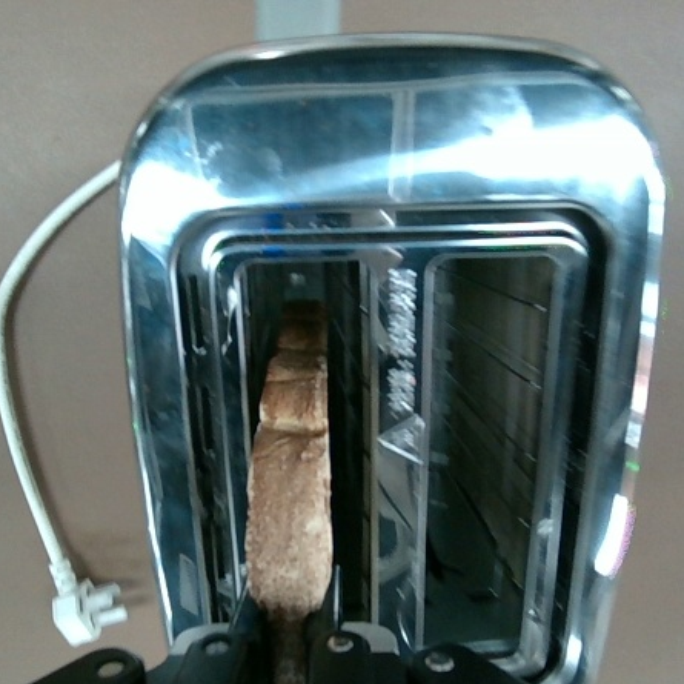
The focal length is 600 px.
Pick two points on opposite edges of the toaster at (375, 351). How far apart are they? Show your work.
Real size ≈ 17.2 cm
Edges: (345, 613), (413, 36)
Size in the image = √((413 − 345)² + (613 − 36)²) = 581 px
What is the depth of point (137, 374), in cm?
16.6
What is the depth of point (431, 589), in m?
0.209
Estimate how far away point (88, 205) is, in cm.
32.1
